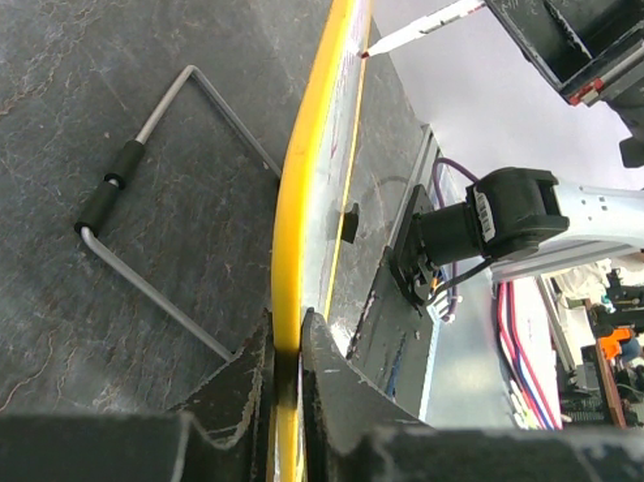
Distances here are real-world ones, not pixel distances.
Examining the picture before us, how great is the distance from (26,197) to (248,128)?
0.18 metres

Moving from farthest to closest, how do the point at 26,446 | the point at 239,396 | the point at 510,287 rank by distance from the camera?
the point at 510,287 → the point at 239,396 → the point at 26,446

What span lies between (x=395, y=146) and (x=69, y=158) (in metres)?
0.48

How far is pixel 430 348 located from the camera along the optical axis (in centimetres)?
53.9

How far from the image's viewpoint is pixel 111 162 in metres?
0.24

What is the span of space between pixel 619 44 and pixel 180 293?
0.954ft

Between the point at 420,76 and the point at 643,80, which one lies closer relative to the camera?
the point at 643,80

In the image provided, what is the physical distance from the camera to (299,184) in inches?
3.79

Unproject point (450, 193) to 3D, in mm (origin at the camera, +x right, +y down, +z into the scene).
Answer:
(204, -75, 831)

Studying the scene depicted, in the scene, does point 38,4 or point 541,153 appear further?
point 541,153

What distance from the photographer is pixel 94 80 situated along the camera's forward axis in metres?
0.24

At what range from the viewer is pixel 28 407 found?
172 millimetres

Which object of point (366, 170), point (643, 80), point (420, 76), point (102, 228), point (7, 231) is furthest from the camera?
point (420, 76)

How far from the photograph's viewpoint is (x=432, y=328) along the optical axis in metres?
0.56

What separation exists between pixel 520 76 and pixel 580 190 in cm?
28.7

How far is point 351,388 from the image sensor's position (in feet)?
0.29

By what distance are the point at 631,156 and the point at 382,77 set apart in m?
0.35

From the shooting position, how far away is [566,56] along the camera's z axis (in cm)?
32.8

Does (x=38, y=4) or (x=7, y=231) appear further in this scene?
(x=38, y=4)

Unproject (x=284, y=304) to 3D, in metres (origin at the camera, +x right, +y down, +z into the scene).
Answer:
(-0.008, 0.014, 0.108)

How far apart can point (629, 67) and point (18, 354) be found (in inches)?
13.91

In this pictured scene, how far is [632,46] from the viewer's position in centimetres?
30.6

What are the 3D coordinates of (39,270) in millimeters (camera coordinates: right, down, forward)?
(-109, 11, 190)
